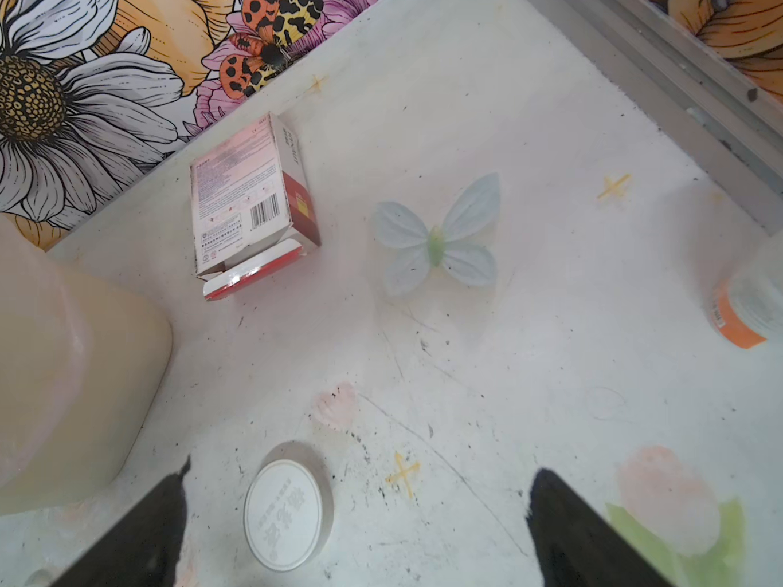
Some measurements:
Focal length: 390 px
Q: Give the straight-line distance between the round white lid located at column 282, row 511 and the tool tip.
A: 0.210 m in a straight line.
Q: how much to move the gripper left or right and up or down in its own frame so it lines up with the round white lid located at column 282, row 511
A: It's 0.052 m to the left and 0.172 m down in the gripper's frame.
